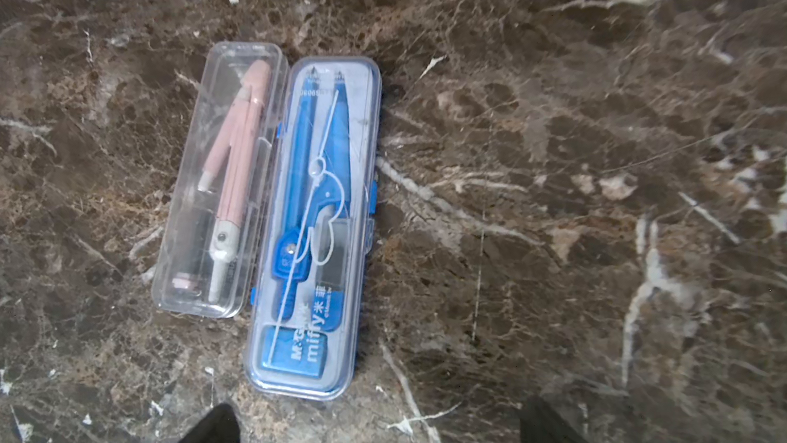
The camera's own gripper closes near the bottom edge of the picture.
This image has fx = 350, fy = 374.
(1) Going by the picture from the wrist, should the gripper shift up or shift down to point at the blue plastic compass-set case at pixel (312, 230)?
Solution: Up from the camera's view.
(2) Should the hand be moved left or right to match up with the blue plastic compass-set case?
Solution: My answer: left.
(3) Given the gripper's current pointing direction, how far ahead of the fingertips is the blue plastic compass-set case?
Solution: Approx. 8.2 cm.
